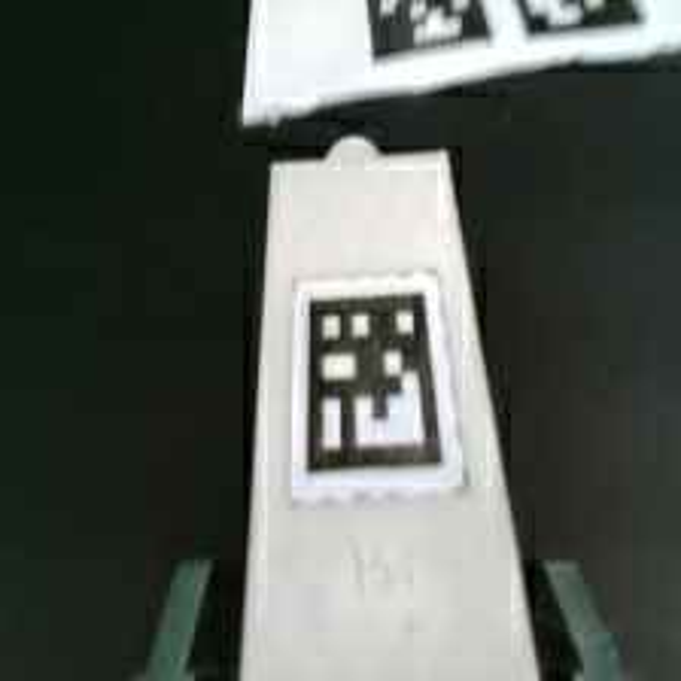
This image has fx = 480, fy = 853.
**Question:** Work out how far the black table seen at (123, 396) is from the camera's viewpoint. Use centimetres. Use a full sentence.
**Answer:** Measured from the camera, the black table seen at (123, 396) is 13.9 centimetres away.

**Question:** Okay, the spot at (512, 299) versus the marker board seen at (427, 62): which one's closer to the camera? Use a full sentence.
**Answer:** Between the spot at (512, 299) and the marker board seen at (427, 62), the lens is nearest to the spot at (512, 299).

**Question:** How far is the spot at (527, 183) from me, looking through this camera, in centimetres? Tell me briefly.
**Answer:** The spot at (527, 183) sits 16.0 centimetres from the camera.

**Question:** In the actual world, the marker board seen at (427, 62) is how far from the black table seen at (123, 396), in centimetres? Use a full sentence.
**Answer:** In the real scene, the marker board seen at (427, 62) and the black table seen at (123, 396) are separated by 12.9 centimetres, point to point.

**Question:** Is it the spot at (95, 545) or the spot at (186, 348) that's farther from the camera? Use a full sentence.
**Answer:** Measured from the camera, the farther of the spot at (95, 545) and the spot at (186, 348) is the spot at (186, 348).

**Question:** Between the spot at (615, 366) and the spot at (208, 38), which is further from where the shot was taken? Use a full sentence.
**Answer:** Comparing the spot at (208, 38) with the spot at (615, 366), the object at greater depth is the spot at (208, 38).

